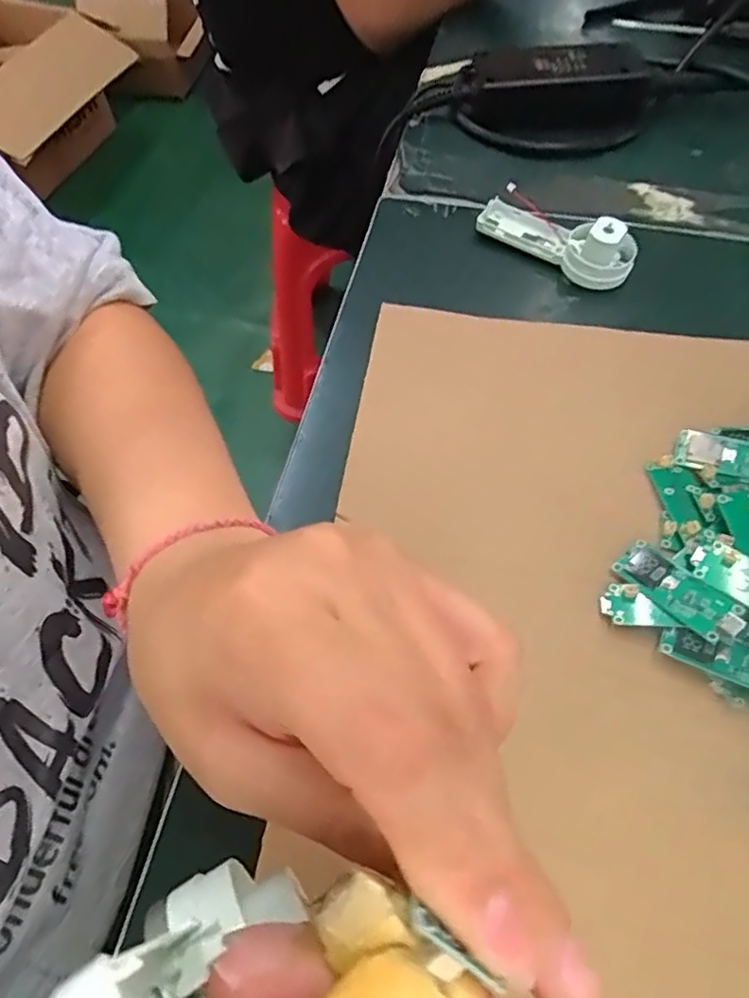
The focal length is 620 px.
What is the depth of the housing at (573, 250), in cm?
36.4
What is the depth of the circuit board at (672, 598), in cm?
25.0
